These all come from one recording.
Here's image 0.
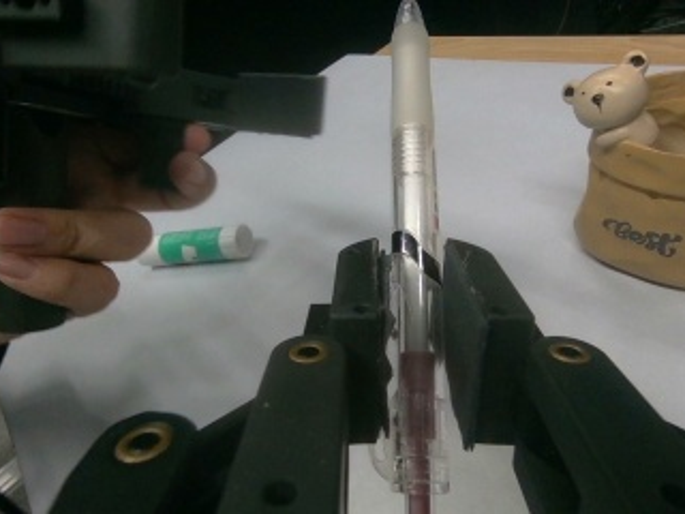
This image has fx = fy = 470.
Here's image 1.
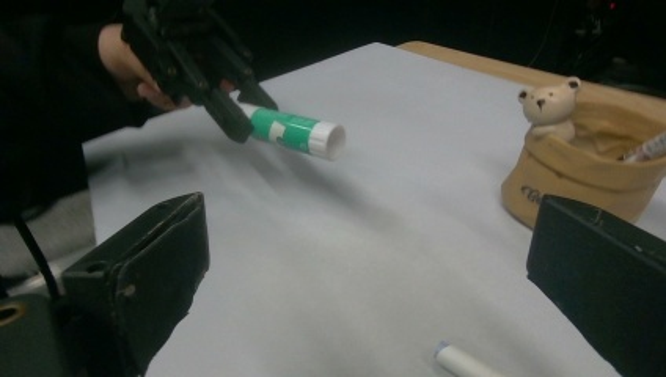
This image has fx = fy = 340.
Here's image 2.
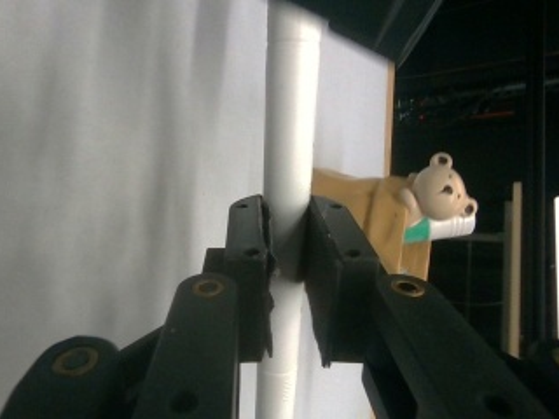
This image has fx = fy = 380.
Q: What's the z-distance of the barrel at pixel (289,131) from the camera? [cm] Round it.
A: 8 centimeters
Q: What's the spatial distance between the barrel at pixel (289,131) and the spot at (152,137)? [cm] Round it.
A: 9 centimeters
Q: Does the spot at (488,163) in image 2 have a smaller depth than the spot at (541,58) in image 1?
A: no
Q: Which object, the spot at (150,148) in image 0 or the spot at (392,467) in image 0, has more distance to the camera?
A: the spot at (150,148) in image 0
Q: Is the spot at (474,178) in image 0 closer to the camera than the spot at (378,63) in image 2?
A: yes
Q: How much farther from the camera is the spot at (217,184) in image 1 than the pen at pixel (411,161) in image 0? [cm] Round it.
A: 25 centimeters
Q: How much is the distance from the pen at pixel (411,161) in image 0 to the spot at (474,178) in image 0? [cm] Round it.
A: 25 centimeters
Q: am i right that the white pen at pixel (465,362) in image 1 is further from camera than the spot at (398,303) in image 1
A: no
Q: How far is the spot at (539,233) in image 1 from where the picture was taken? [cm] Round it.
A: 8 centimeters
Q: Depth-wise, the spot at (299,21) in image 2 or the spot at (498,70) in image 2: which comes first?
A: the spot at (299,21) in image 2
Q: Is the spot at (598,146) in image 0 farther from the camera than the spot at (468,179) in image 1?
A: no
